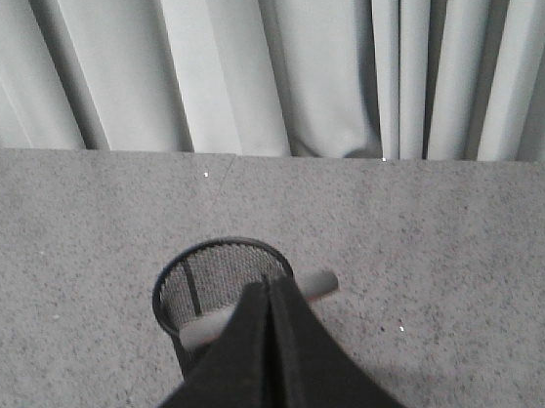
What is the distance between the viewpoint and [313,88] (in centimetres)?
58.3

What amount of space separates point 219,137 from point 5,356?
0.34 meters

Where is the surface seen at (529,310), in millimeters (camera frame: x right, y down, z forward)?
(203, 84, 384)

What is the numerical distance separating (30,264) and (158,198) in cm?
14.4

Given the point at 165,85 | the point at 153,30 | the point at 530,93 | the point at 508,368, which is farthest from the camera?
the point at 165,85

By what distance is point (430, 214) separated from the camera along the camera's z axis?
1.597 feet

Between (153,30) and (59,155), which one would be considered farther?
(59,155)

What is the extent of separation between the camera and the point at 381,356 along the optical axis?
14.25 inches

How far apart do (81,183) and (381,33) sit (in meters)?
0.39

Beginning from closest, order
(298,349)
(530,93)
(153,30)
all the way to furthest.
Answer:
(298,349), (530,93), (153,30)

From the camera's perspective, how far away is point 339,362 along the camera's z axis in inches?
3.06

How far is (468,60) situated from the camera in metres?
0.50

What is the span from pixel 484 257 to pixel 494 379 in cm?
12.4

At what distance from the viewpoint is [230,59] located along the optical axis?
543mm

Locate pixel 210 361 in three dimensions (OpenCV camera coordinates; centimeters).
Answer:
(-1.0, 2.6, 8.0)

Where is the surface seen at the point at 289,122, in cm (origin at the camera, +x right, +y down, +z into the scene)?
(2.2, -10.7, 62.5)

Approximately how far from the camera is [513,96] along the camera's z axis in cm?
51.6

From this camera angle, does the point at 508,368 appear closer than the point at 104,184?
Yes

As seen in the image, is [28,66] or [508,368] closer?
[508,368]

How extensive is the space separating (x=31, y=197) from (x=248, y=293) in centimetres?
54.1

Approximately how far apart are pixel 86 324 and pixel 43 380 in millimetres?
53

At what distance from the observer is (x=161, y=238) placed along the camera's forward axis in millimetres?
490

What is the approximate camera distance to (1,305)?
1.421 ft
